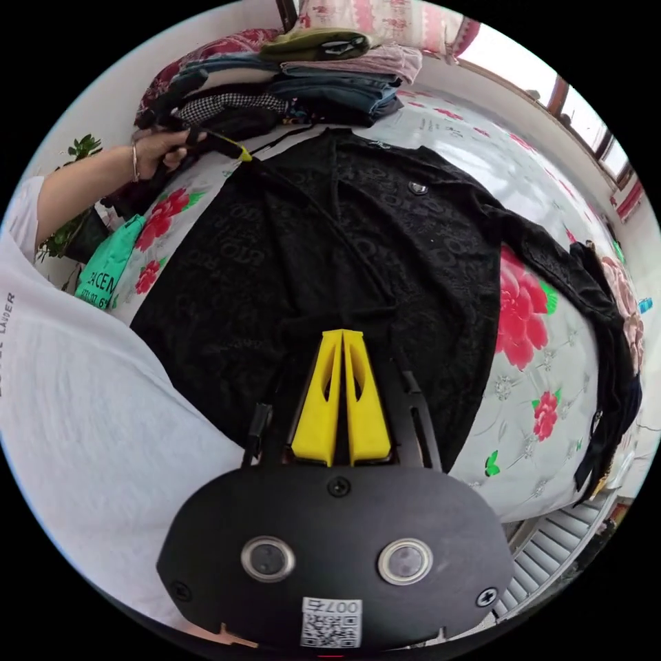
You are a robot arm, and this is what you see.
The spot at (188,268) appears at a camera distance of 0.292 m.
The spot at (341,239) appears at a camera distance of 0.281 m.
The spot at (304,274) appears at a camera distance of 0.272 m.
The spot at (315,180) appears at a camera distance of 0.309 m.
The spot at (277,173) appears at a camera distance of 0.312 m.
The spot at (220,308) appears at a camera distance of 0.269 m.
